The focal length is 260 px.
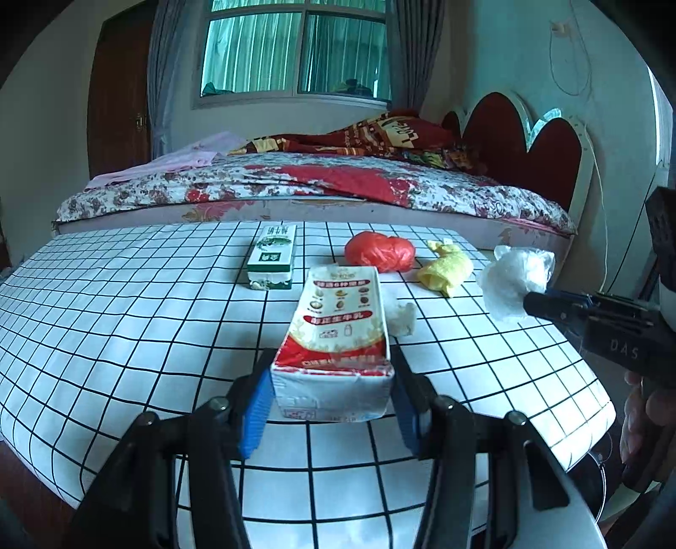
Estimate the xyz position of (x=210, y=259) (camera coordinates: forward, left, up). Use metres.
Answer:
(0.368, 0.185, 0.043)

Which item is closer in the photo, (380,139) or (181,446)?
(181,446)

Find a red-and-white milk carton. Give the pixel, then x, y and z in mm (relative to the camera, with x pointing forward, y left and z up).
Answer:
[338, 334], at (120, -4, -22)

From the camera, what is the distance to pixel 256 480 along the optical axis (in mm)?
128

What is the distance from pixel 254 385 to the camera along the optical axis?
0.087 metres

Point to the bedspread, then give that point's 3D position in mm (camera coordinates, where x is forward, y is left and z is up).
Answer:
(295, 185), at (556, 81, 234)

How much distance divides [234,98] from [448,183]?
5.845ft

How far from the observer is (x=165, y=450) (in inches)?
2.23

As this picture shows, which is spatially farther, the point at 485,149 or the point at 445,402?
the point at 485,149

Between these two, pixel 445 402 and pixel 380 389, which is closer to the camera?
pixel 445 402

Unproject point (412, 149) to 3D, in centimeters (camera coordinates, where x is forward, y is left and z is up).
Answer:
(122.1, -45.0, 75.7)

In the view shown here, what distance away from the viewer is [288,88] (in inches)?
60.49

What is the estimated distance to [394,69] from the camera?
54.46 inches

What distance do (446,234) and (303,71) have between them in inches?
74.54

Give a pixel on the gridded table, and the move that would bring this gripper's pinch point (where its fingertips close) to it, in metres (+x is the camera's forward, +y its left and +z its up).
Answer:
(127, 321), offset (0.104, 0.239, -0.005)

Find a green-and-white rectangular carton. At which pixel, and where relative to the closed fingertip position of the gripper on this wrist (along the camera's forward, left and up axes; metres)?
(273, 261), offset (0.169, 0.067, 0.066)

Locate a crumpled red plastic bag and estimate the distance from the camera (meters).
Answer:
[379,251], 0.324 meters

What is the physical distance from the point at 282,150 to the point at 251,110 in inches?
31.76

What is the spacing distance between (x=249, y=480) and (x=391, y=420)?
0.368 feet

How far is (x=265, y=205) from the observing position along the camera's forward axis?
0.554 m

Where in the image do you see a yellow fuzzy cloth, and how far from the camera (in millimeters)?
(448, 270), 309 millimeters

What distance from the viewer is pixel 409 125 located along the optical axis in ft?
4.082

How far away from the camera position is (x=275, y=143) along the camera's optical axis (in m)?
1.169
